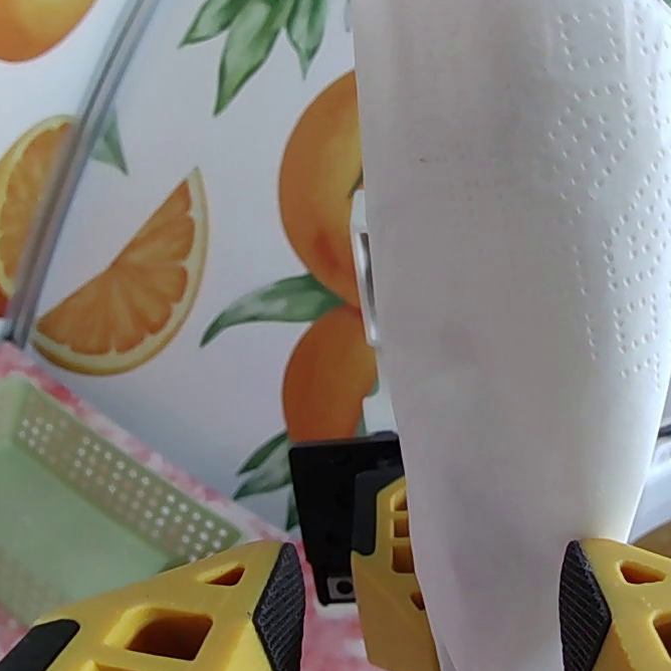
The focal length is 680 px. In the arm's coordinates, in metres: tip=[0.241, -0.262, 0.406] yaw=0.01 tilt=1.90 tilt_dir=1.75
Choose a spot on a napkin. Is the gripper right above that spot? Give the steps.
Napkin: at (532, 98)
Where the gripper would land: (392, 549)
Gap right in the picture ≈ -0.012 m (as if seen from straight overhead; perspective puts the point's pixel right of the landing spot)
Gap up in the picture ≈ -0.001 m
Picture right, in the arm's axes = (cos(yaw), sin(yaw)) = (cos(0.01), sin(0.01)) = (1.000, 0.010)
Picture up, in the arm's axes = (-sin(yaw), cos(yaw)) = (-0.010, 1.000)
Move = gap right * picture right + gap up * picture up = -0.012 * (1.000, 0.010) + (-0.001) * (-0.010, 1.000) = (-0.012, -0.001) m
Target = tip + move = (0.241, -0.262) + (-0.012, -0.001) = (0.229, -0.263) m
Distance to move = sqrt((-0.012)^2 + (-0.001)^2) = 0.012 m
Lined up (within 0.02 m)? 0.012 < 0.02, so yes
